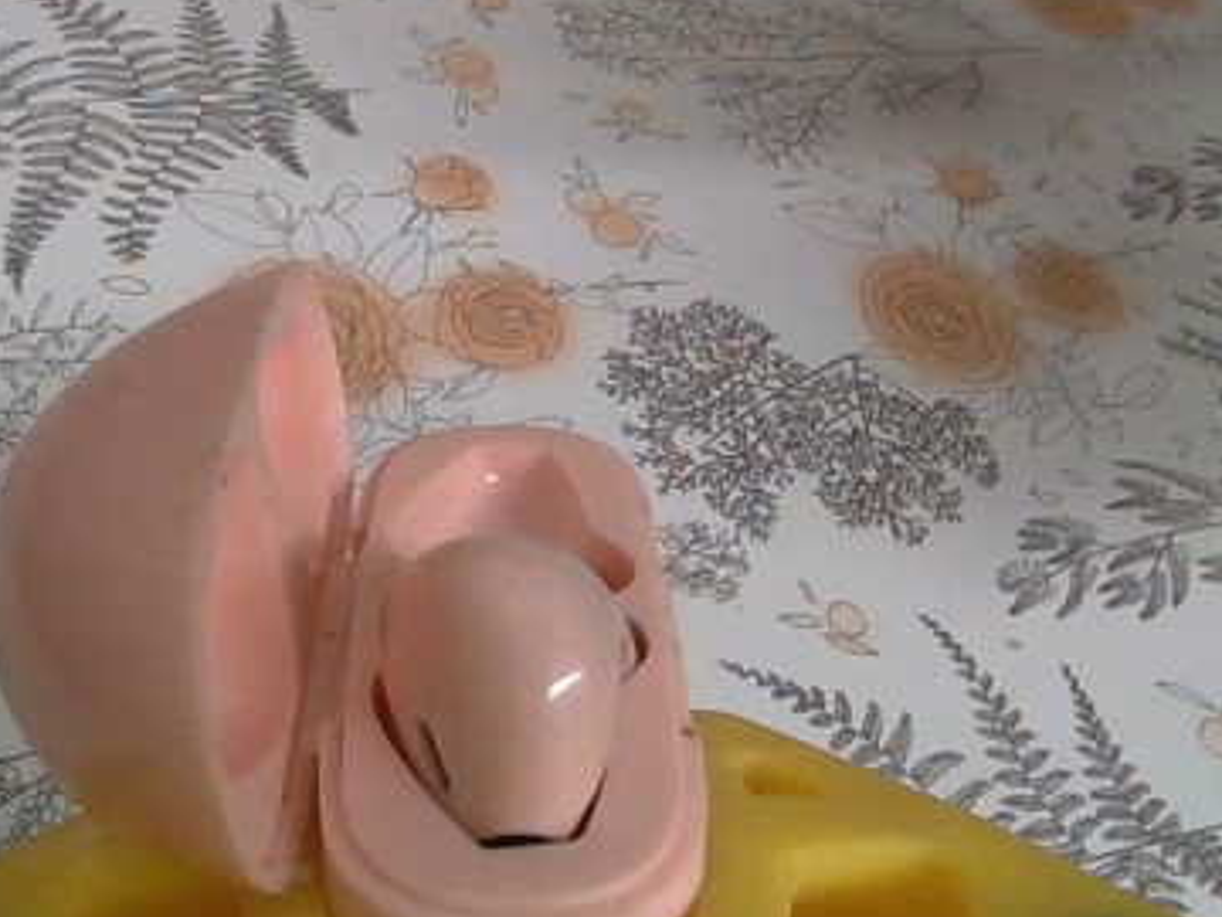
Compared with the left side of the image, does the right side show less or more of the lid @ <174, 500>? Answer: Less.
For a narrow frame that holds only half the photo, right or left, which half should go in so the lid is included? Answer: Left.
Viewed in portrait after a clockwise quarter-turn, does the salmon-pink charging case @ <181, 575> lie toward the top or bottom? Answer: Top.
